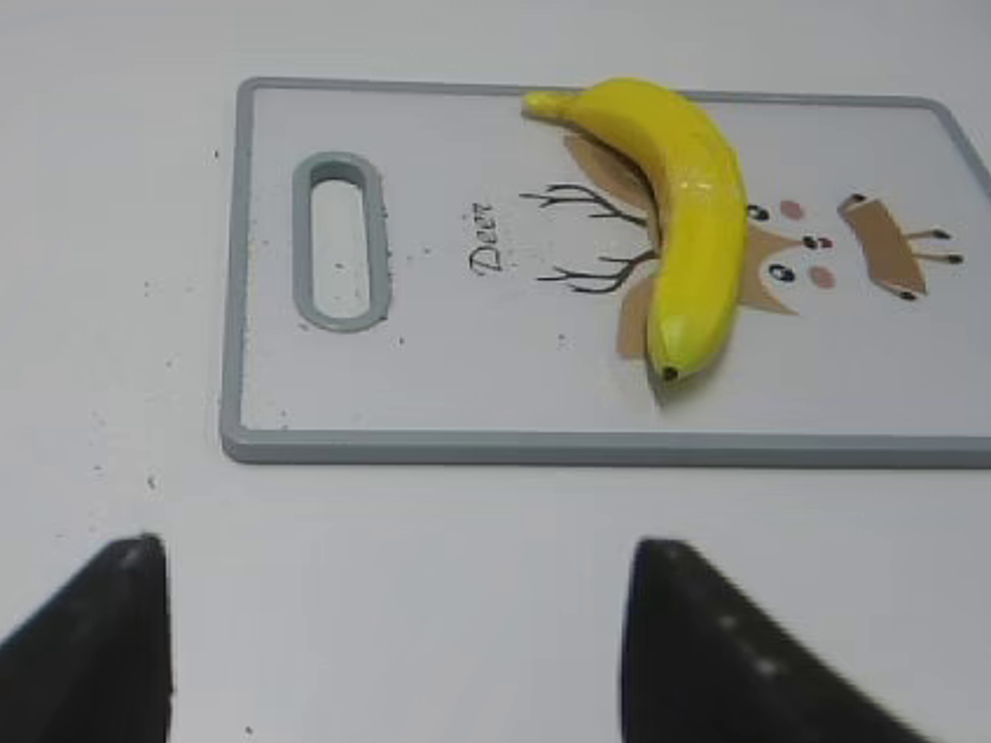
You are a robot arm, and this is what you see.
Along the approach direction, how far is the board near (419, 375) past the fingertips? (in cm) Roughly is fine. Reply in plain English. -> 31cm from the fingertips.
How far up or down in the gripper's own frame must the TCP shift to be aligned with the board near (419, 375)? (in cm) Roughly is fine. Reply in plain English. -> It's 10cm down.
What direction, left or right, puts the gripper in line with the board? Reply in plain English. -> I'd say right.
